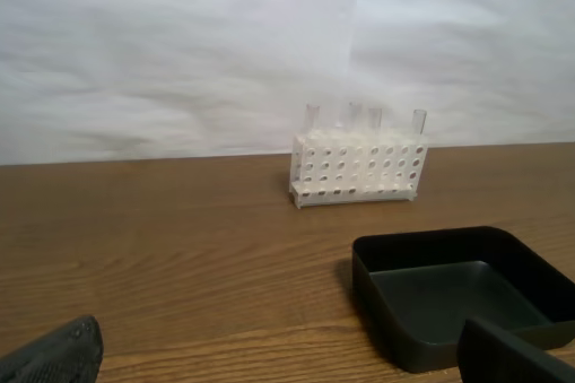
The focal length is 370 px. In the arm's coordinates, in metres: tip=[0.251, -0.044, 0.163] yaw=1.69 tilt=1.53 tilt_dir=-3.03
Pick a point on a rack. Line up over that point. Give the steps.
Rack: pixel (358, 170)
Where the gripper would land: below the picture
Error right in the picture ≈ 0.103 m
Error up in the picture ≈ 0.384 m
Picture right, in the arm's axes = (cos(yaw), sin(yaw)) = (cos(1.69), sin(1.69)) = (-0.119, 0.993)
Picture up, in the arm's axes = (-sin(yaw), cos(yaw)) = (-0.993, -0.119)
Move = error right × picture right + error up × picture up = 0.103 × (-0.119, 0.993) + 0.384 × (-0.993, -0.119) = (-0.394, 0.057) m
Target = tip + move = (0.251, -0.044) + (-0.394, 0.057) = (-0.143, 0.013) m
Distance to move = √((-0.394)² + 0.057²) = 0.398 m
Lined up already (within 0.02 m)? 0.398 ≥ 0.02, so no
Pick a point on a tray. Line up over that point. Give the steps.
Tray: pixel (470, 296)
Where the gripper would land: below the picture
Error right in the picture ≈ 0.194 m
Error up in the picture ≈ 0.207 m
Picture right, in the arm's axes = (cos(yaw), sin(yaw)) = (cos(1.69), sin(1.69)) = (-0.119, 0.993)
Picture up, in the arm's axes = (-sin(yaw), cos(yaw)) = (-0.993, -0.119)
Move = error right × picture right + error up × picture up = 0.194 × (-0.119, 0.993) + 0.207 × (-0.993, -0.119) = (-0.229, 0.168) m
Target = tip + move = (0.251, -0.044) + (-0.229, 0.168) = (0.022, 0.124) m
Distance to move = √((-0.229)² + 0.168²) = 0.284 m
Lined up already (within 0.02 m)? 0.284 ≥ 0.02, so no
